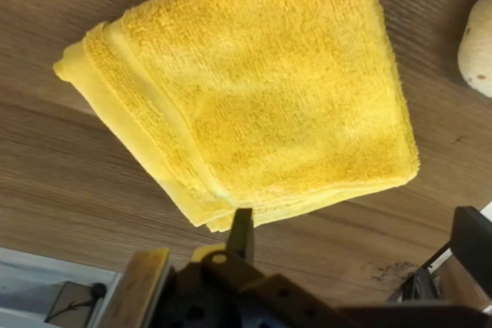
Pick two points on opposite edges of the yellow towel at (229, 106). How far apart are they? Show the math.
True size ≈ 16.4 cm
Edges: (115, 134), (397, 65)
Size in pixels = √((397 - 115)² + (134 - 65)²) = 290 px
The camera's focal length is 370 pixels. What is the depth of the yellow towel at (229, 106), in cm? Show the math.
Distance from the camera = focal length · true size / size in pixels = 370 · 16.4 / 290 = 20.9 cm
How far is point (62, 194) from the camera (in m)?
0.27
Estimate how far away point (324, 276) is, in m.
0.34
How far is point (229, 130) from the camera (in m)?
0.22
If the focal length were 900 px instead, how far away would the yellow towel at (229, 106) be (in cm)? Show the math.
Distance from the camera = focal length · true size / size in pixels = 900 · 16.4 / 290 = 50.9 cm
